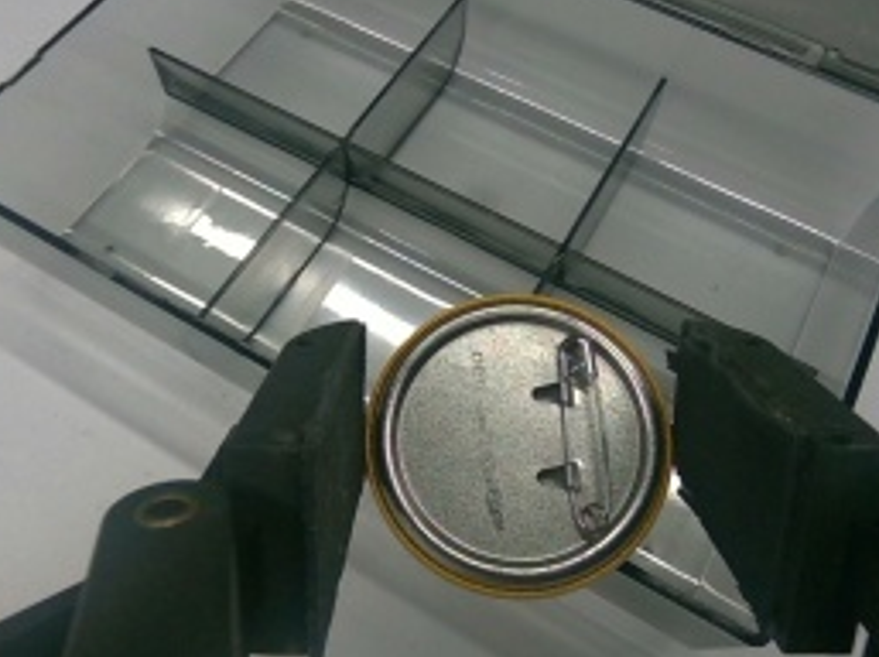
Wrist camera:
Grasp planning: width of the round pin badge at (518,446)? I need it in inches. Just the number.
1.5
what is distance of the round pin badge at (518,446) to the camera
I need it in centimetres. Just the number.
9.5
